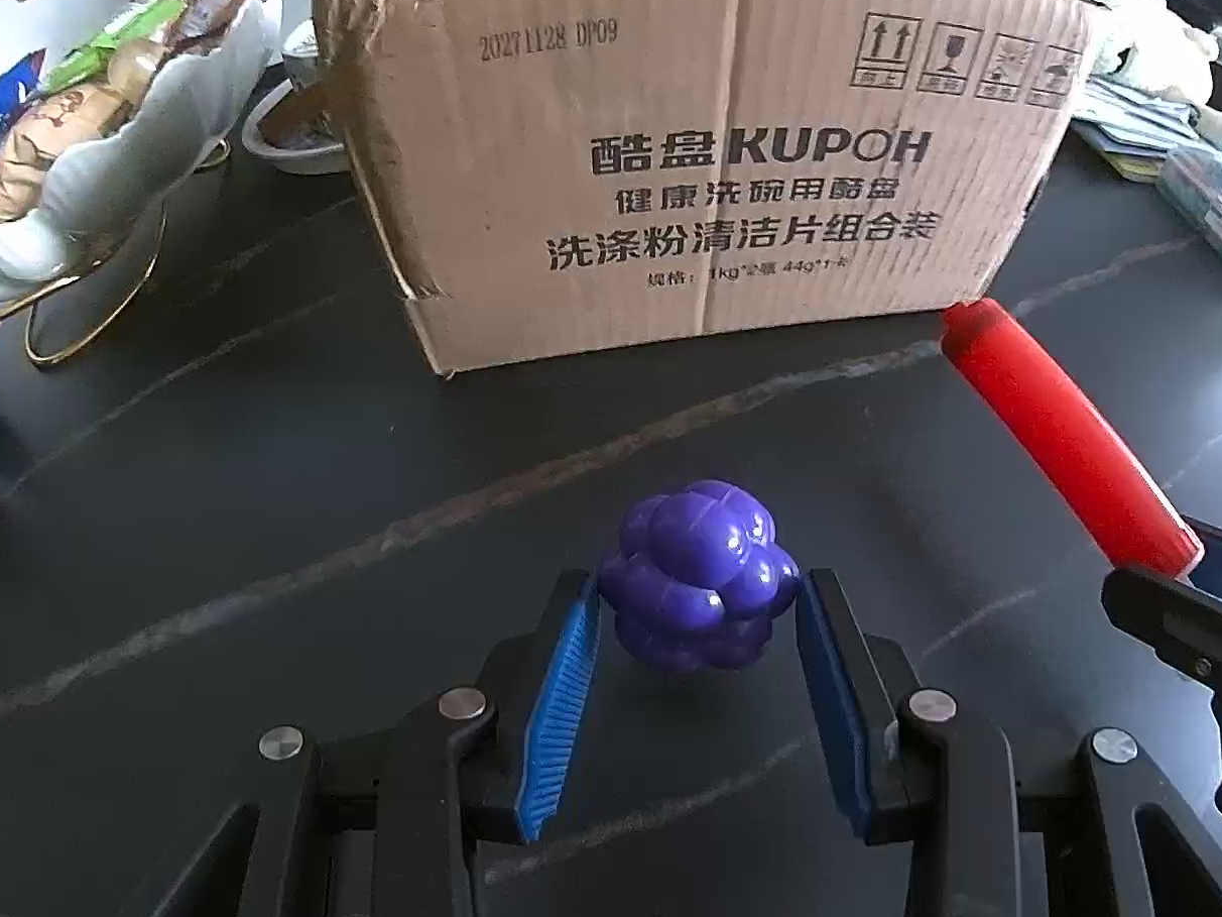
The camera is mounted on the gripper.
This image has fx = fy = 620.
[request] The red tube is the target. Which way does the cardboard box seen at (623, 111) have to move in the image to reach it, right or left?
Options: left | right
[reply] right
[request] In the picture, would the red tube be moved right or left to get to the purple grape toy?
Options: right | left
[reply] left
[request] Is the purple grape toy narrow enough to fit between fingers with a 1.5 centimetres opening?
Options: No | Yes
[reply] No
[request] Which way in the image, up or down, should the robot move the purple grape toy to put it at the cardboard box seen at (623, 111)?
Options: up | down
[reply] up
